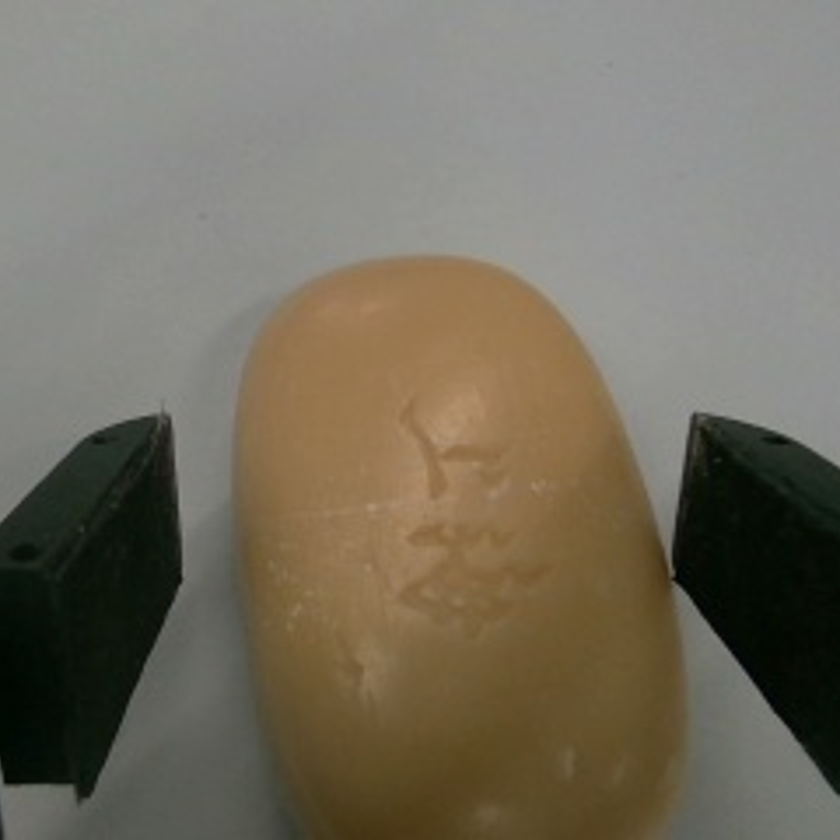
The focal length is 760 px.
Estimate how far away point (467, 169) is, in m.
0.150
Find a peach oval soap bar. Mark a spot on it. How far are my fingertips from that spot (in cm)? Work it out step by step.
Where the fingertips would meet: pixel (411, 470), depth ≈ 11.4 cm
Peach oval soap bar: pixel (456, 586), depth ≈ 9.3 cm
Forward = object depth - fingertip depth = 9.3 - 11.4 = -2.1 cm
Right of the fingertips ≈ 0.4 cm
Down from the fingertips ≈ 1.3 cm
Distance = √(forward² + right² + down²) = √((-2.1)² + 0.4² + 1.3²) = 2.5 cm
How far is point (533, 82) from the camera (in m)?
0.159
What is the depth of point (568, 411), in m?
0.104
